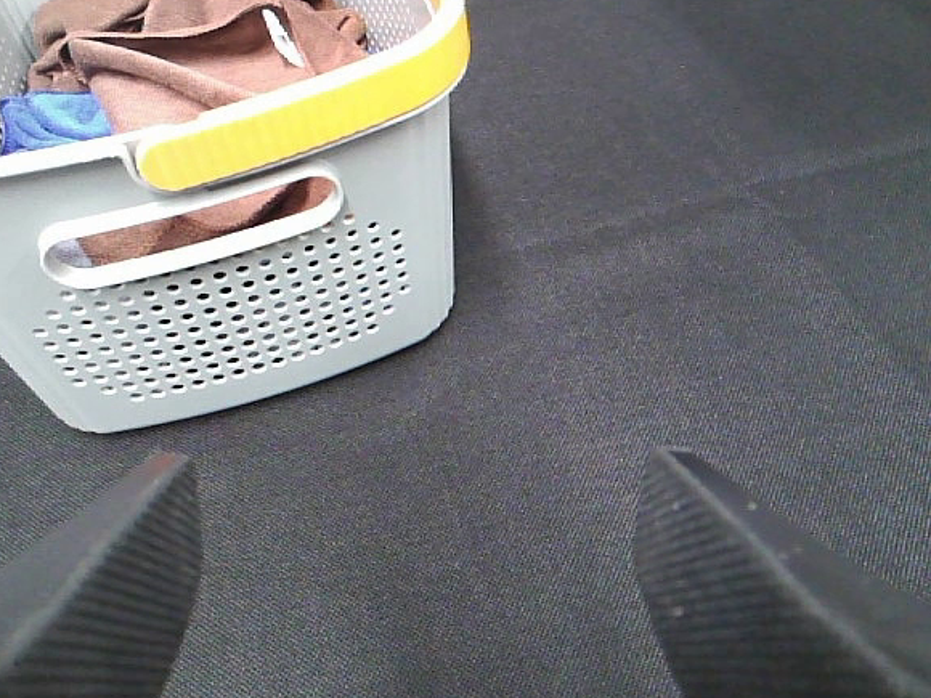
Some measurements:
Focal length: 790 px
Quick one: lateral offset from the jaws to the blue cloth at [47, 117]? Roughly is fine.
left 22 cm
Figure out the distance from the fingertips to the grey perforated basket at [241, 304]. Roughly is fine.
26 cm
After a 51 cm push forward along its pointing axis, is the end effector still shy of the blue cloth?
no
